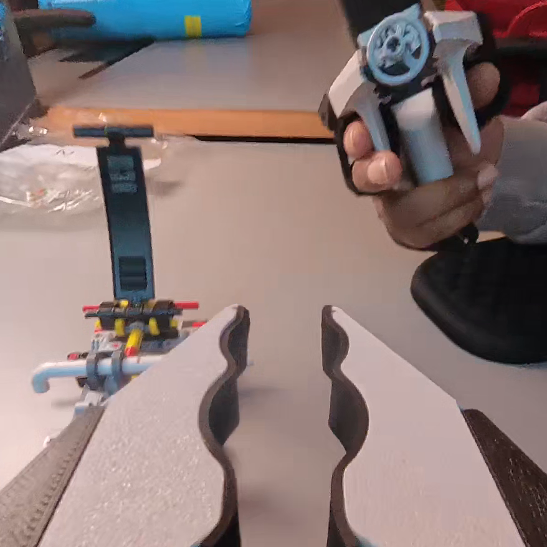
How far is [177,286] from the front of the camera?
41.4cm

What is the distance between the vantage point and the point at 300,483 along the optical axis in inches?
9.71

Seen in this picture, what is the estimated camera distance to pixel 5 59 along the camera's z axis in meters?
0.649

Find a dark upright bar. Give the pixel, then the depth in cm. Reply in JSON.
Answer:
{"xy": [125, 214], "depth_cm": 29.5}

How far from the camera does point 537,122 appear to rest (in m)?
0.352

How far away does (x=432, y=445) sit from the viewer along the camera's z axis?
0.082m

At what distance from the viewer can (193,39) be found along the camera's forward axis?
43.58 inches

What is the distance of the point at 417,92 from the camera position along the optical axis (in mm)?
298

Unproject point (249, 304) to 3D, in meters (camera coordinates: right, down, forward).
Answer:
(-0.018, 0.029, 0.387)

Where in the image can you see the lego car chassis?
[129,344]

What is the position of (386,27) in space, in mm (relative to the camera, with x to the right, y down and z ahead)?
(43, -88, 207)

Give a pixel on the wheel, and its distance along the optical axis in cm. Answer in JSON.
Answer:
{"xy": [395, 51], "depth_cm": 20.5}

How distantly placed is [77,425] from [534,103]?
3.598ft

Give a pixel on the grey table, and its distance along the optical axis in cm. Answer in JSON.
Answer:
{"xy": [336, 227], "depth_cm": 48.7}

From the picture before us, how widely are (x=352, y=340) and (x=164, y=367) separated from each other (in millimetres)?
42

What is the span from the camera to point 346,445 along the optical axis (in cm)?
10.1
